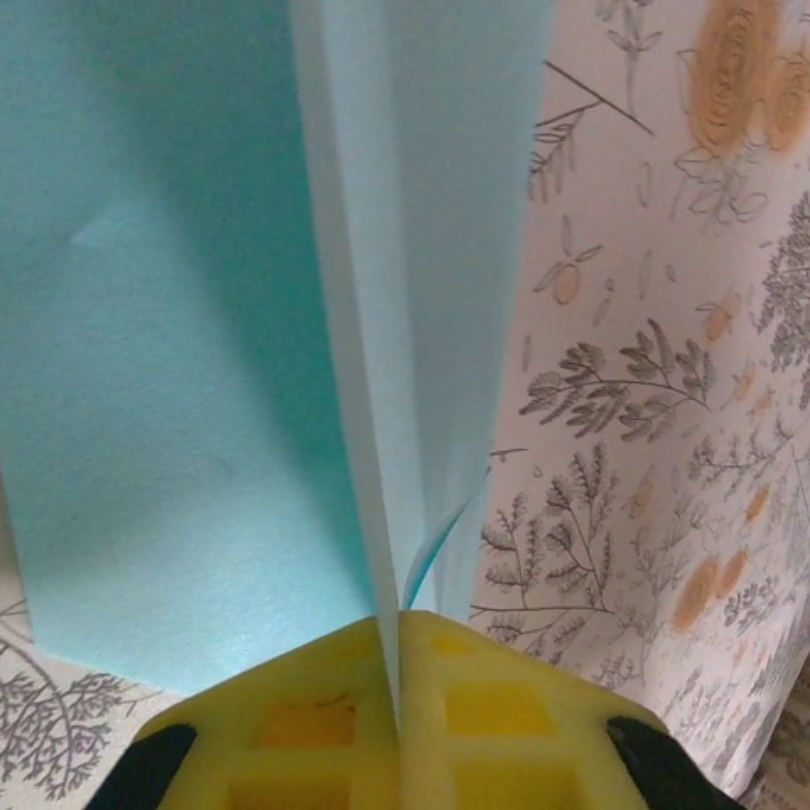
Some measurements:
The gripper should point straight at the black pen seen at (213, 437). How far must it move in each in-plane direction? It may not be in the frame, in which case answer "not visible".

not visible

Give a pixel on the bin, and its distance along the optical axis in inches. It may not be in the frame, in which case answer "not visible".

not visible

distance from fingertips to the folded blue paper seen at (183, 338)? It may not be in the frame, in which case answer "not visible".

From the fingertips, the distance to the folded blue paper seen at (183, 338) comes to 2.1 inches.

